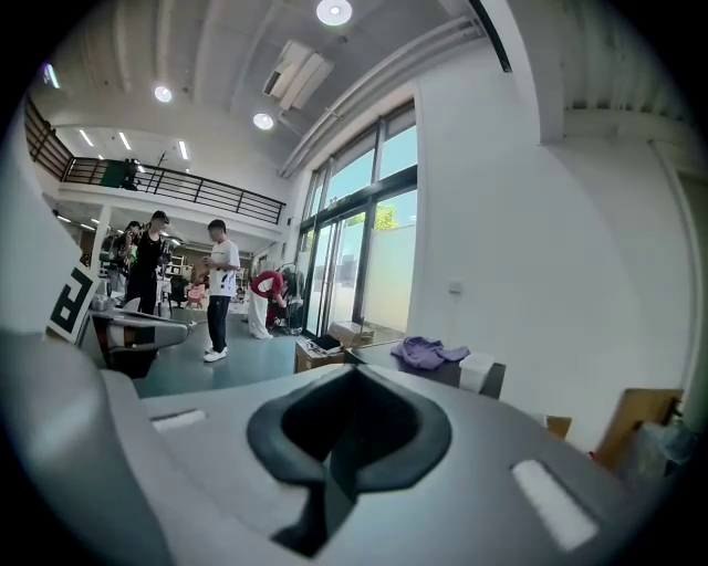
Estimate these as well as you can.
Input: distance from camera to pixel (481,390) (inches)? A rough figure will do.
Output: 14
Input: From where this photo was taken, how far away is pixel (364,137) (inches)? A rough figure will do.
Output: 115
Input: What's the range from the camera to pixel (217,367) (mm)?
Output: 1526
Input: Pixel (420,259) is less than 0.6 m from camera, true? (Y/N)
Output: N.
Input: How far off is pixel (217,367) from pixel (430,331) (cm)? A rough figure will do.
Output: 233
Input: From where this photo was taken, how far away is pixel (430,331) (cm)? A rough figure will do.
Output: 122
